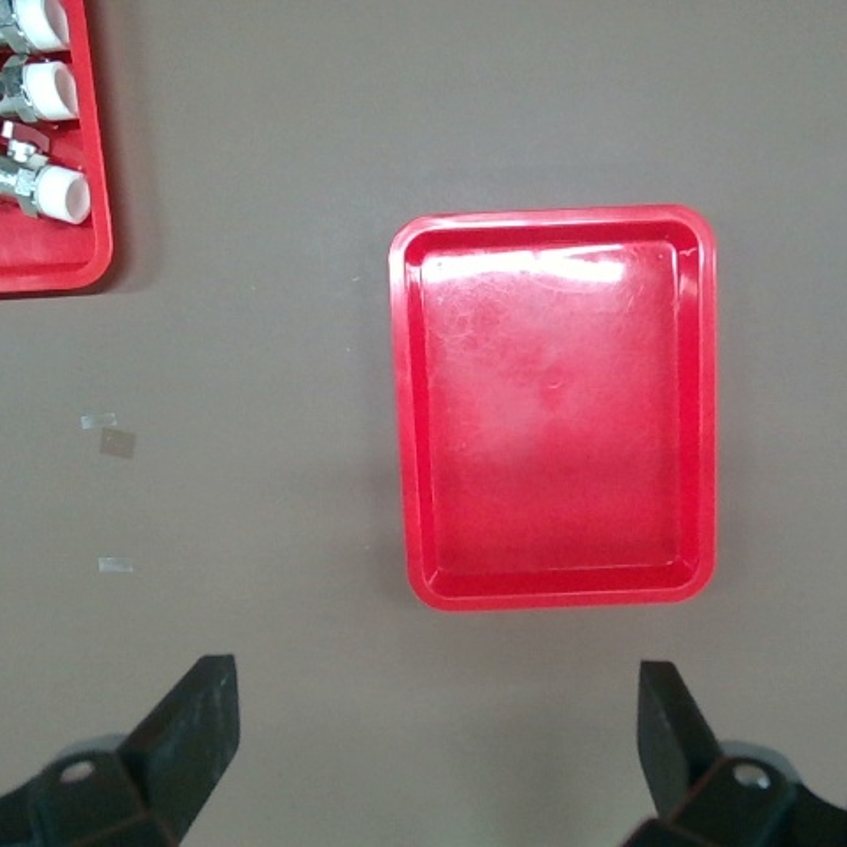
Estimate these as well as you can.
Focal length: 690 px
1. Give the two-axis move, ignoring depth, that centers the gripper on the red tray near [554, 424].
2.8 in to the right and 0.4 in up in the gripper frame.
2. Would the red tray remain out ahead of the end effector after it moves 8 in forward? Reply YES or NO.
YES.
